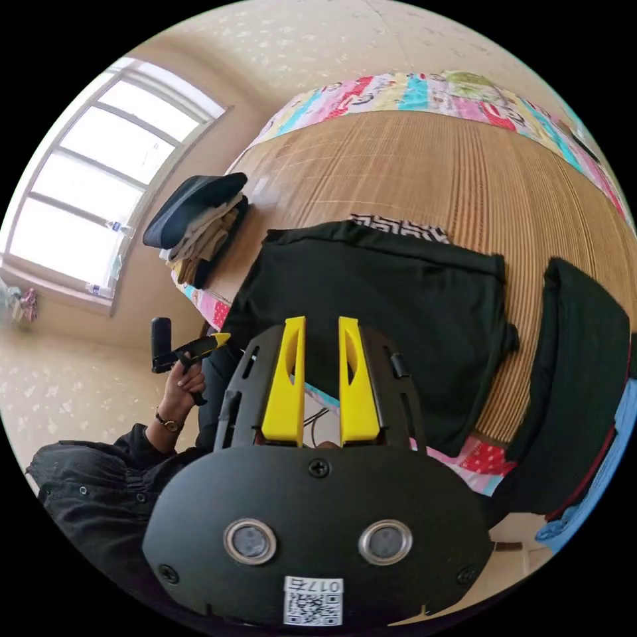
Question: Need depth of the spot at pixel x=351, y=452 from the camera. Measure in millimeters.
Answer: 48 millimeters.

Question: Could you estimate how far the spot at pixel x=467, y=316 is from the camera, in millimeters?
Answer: 249 millimeters.

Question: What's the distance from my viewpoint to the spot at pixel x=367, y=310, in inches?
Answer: 13.1 inches.

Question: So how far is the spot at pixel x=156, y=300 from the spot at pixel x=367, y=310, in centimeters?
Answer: 191.3 centimeters.

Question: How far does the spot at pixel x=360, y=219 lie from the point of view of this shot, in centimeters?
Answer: 39.6 centimeters.

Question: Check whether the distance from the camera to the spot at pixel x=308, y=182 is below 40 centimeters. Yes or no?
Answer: No.

